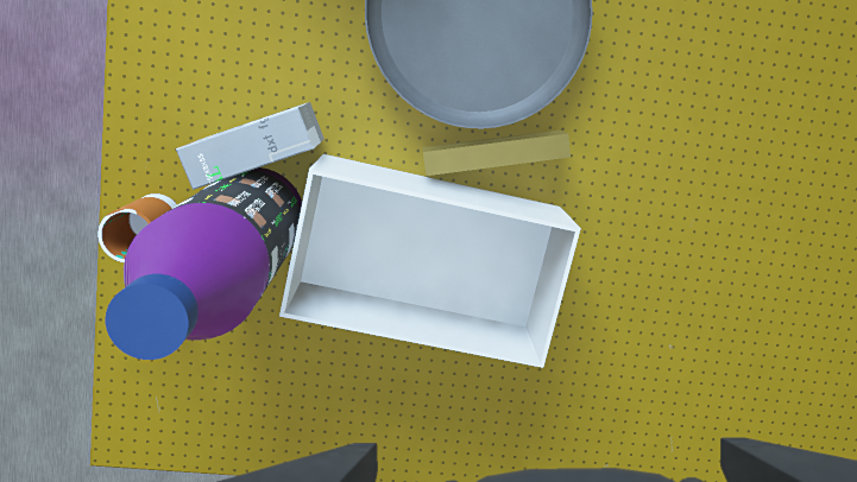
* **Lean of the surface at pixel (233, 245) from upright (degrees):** 24°
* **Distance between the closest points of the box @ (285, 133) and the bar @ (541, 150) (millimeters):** 61 mm
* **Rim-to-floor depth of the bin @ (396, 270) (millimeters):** 59 mm
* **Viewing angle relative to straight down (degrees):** 14°
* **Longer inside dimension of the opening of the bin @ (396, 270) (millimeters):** 149 mm
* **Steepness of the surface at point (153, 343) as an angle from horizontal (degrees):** 0°
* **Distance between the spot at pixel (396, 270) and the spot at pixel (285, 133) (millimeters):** 119 mm
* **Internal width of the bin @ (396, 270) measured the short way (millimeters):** 81 mm
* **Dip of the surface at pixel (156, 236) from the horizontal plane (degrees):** 66°
